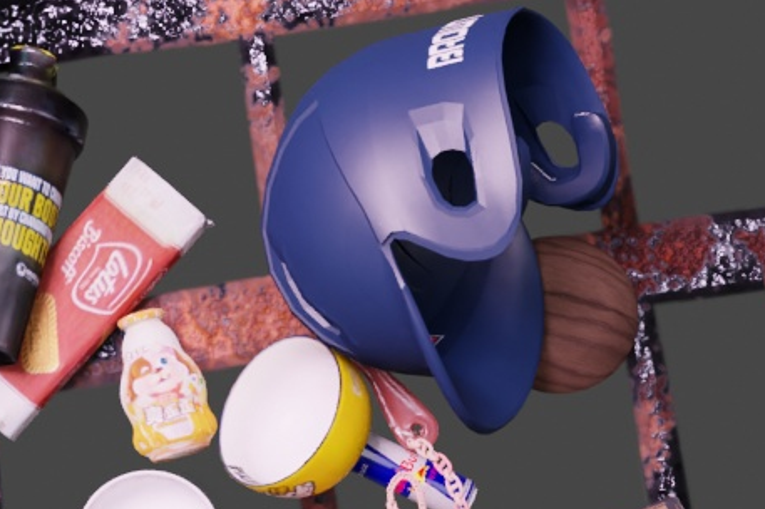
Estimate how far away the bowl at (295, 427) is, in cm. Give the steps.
Endpoints: (297, 336), (298, 499)
True size: about 11.7 cm
Size in the image = sqrt((298 - 297)^2 + (499 - 336)^2) = 163 px
Focal length: about 1540 px
Depth = focal length * true size / size in the image = 1540 * 11.7 / 163 = 110.5 cm
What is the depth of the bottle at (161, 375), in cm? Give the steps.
Endpoints: (137, 310), (183, 458)
True size: about 11.3 cm
Size in the image = sqrt((183 - 137)^2 + (458 - 310)^2) = 155 px
Depth = focal length * true size / size in the image = 1540 * 11.3 / 155 = 112.3 cm
